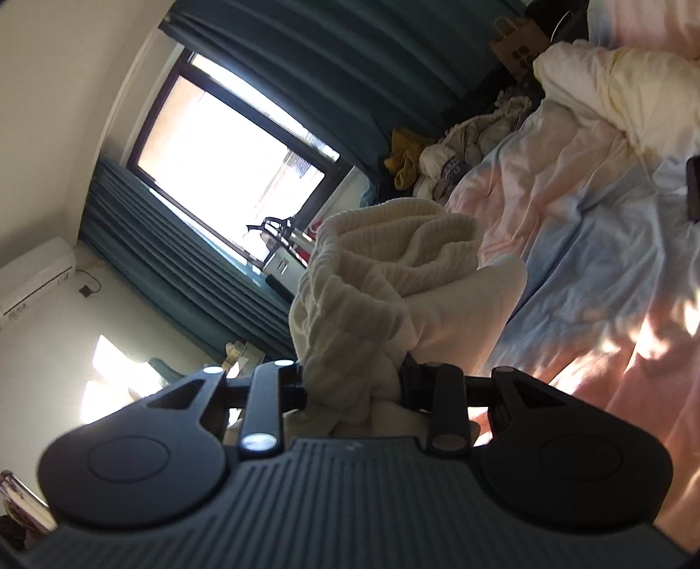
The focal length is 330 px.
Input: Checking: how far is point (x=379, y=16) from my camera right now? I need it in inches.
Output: 50.8 in
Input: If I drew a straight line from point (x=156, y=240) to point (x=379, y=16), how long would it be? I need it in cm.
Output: 196.3 cm
